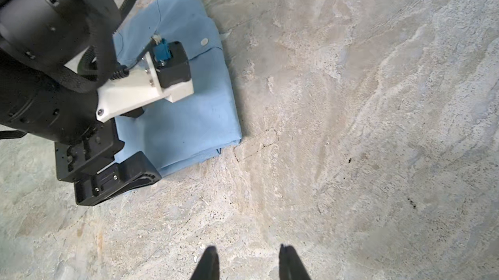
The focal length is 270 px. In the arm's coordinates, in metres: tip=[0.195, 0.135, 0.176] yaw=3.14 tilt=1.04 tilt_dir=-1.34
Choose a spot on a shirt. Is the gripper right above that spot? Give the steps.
Shirt: pixel (202, 109)
Spot straight below the gripper: (315, 266)
Offset right in the image ≈ -0.113 m
Offset up in the image ≈ 0.162 m
Image right, in the arm's axes = (cos(yaw), sin(yaw)) = (cos(3.14), sin(3.14)) = (-1.000, 0.002)
Image up, in the arm's axes = (-sin(yaw), cos(yaw)) = (-0.002, -1.000)
Move = offset right × image right + offset up × image up = -0.113 × (-1.000, 0.002) + 0.162 × (-0.002, -1.000) = (0.113, -0.162) m
New position = tip + move = (0.195, 0.135) + (0.113, -0.162) = (0.308, -0.027) m
Length of the move = √(0.113² + (-0.162)²) = 0.198 m
Lined up (within 0.02 m)? 0.198 ≥ 0.02, so no
